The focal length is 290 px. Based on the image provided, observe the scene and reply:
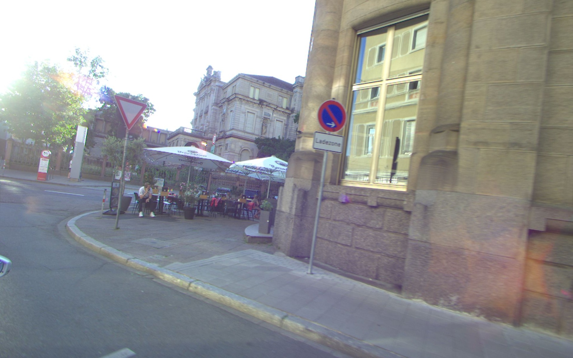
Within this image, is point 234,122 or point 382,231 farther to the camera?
point 234,122

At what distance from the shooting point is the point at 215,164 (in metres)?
15.7

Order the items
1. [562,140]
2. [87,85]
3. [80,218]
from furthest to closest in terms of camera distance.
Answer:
[87,85]
[80,218]
[562,140]

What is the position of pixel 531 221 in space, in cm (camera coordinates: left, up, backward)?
(-349, -48, -421)

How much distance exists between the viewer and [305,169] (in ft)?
22.7

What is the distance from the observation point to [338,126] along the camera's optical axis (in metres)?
5.52

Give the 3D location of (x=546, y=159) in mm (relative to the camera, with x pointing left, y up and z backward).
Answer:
(-3823, 398, -4356)

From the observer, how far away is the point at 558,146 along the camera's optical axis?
4.31m

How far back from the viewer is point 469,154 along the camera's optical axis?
15.2ft

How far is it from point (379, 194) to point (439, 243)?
4.68 feet

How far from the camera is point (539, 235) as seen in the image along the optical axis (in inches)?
167

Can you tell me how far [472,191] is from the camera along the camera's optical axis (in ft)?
15.1

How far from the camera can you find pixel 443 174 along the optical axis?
4.78 meters

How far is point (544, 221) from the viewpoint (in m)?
4.16

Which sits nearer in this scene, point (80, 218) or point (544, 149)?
point (544, 149)

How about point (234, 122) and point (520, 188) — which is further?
point (234, 122)

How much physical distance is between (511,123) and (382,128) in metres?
2.39

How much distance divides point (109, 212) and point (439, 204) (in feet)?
33.2

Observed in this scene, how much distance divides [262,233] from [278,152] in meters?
30.8

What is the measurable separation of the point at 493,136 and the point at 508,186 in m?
0.76

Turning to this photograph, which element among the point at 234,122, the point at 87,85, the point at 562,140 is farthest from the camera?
the point at 87,85

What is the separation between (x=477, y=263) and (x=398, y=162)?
382 inches

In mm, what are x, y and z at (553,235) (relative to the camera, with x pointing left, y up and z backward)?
(-3767, -665, -4175)
